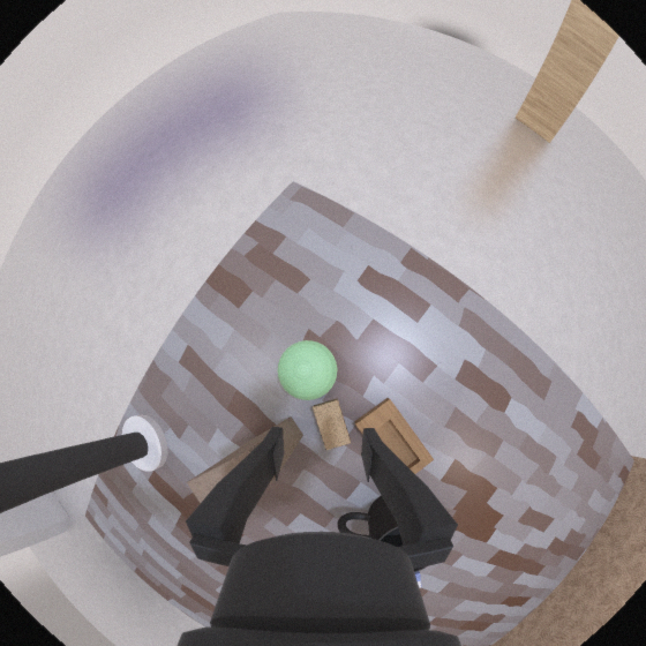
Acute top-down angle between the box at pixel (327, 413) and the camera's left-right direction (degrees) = 73
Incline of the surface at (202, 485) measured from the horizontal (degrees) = 0
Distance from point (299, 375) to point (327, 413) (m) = 0.067
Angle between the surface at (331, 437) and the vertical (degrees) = 90
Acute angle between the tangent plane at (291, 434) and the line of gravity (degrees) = 0
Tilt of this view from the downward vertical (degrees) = 12
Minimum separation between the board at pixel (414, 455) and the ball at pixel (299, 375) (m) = 0.052
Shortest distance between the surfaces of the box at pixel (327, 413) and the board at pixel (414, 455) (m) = 0.011
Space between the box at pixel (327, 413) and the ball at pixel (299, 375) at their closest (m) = 0.011
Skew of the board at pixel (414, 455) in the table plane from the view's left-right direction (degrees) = 54
